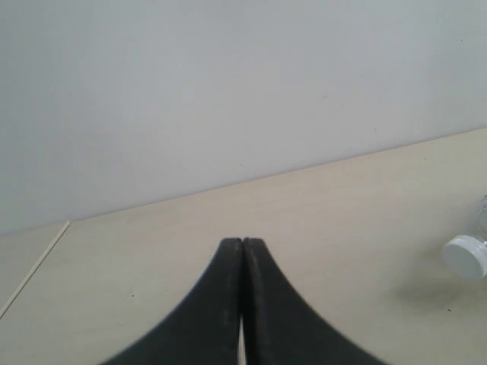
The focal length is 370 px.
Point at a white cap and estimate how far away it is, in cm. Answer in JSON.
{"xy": [464, 254], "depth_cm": 31.0}
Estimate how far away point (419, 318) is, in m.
0.343
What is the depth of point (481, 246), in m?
0.305
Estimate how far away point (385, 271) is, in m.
0.405
